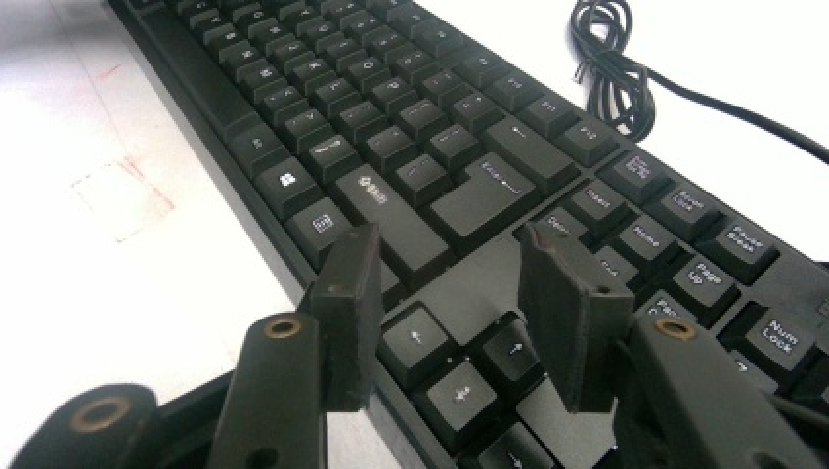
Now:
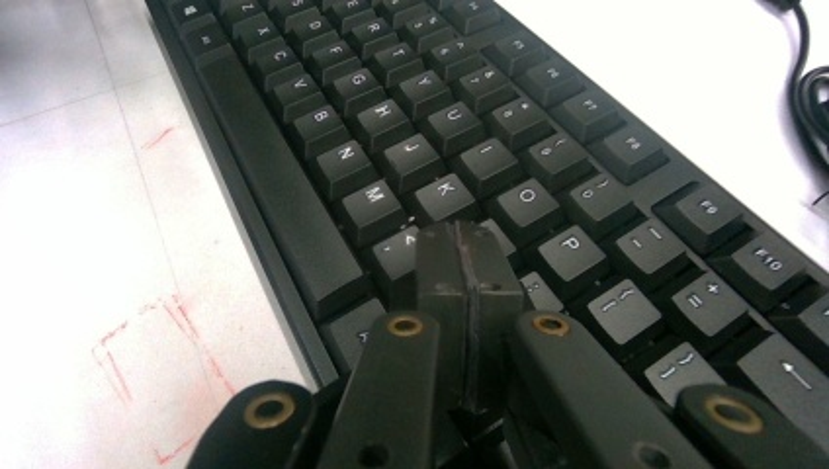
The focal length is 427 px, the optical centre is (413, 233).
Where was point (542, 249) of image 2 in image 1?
[376, 88]
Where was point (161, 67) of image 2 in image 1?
[110, 29]
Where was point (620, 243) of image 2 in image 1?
[427, 81]
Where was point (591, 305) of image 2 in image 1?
[404, 111]
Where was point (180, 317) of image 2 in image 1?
[131, 168]
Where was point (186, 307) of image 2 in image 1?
[135, 163]
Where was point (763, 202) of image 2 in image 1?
[548, 78]
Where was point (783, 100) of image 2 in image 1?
[568, 22]
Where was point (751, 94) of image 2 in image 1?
[549, 21]
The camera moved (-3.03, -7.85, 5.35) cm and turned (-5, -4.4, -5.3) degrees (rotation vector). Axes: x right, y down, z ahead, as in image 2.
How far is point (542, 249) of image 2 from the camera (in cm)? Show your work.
Match in image 1: (376, 88)
Lens distortion: small
With the camera's turn undone = (376, 88) rotated by (5, 4.4, 5.3) degrees = (424, 44)
Shift in y = 44 − 249 = -205 px
Pixels from centre = 44 − 233 = -189 px
Depth = (focal length × move down − pixels from centre × move ahead) / shift = (427 × (-7.85) − (-189) × 5.35) / (-205) = (-3351.95 − (-1011.15)) / (-205) = -2340.8 / (-205) = 11.4 cm
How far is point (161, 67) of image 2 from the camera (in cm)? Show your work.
Match in image 1: (110, 29)
Lens distortion: small
With the camera's turn undone = (110, 29) rotated by (5, 4.4, 5.3) degrees = (165, -34)
Shift in y = -34 − 67 = -101 px
Pixels from centre = -34 − 233 = -267 px
Depth = (focal length × move down − pixels from centre × move ahead) / shift = (427 × (-7.85) − (-267) × 5.35) / (-101) = (-3351.95 − (-1428.45)) / (-101) = -1923.5 / (-101) = 19.0 cm
